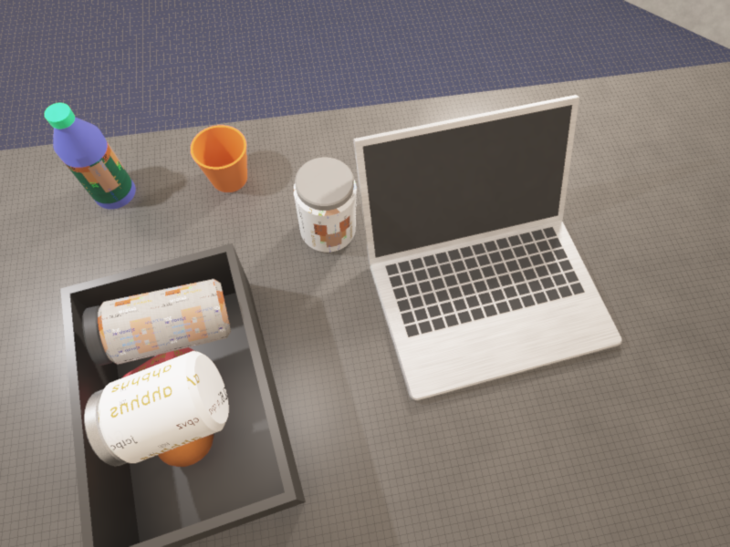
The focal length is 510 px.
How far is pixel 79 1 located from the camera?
7.663ft

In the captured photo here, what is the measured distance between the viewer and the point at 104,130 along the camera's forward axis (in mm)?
2020

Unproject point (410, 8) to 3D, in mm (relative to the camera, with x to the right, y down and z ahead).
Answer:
(210, -1232, 2377)

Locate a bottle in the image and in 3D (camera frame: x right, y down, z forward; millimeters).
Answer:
(89, 158), at (-364, -153, 676)

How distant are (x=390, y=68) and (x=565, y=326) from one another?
179.3 centimetres

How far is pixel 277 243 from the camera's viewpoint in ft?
2.49

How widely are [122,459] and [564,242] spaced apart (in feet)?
2.09

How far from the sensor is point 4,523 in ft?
1.94

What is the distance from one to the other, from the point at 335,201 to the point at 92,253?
1.237 feet

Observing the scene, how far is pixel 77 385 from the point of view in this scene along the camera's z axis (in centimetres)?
54.3

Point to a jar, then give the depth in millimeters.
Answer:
(155, 323), 542 millimeters

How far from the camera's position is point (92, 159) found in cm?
68.1

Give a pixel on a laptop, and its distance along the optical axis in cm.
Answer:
(478, 247), 75.1 cm

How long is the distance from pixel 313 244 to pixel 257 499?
34.0 cm

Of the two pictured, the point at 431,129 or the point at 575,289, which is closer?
the point at 431,129

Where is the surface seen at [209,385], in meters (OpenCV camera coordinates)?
(-0.160, 0.115, 0.525)

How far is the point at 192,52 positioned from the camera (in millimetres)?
2218

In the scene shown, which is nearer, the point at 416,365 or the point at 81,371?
the point at 81,371

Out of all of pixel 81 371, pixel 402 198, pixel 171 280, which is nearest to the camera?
pixel 81 371

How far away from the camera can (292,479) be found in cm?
51.8
